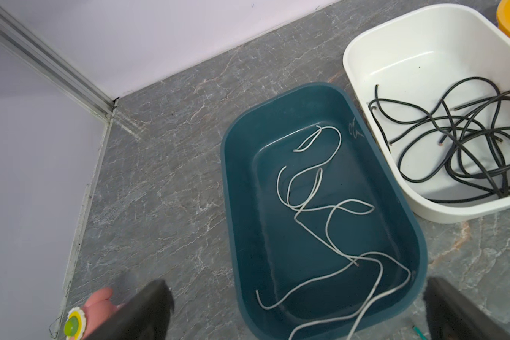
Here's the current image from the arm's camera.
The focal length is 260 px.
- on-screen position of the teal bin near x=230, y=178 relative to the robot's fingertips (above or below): Above.
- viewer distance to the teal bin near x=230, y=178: 11.8 inches.
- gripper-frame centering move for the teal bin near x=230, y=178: 2.7 inches to the left; 2.9 inches down.
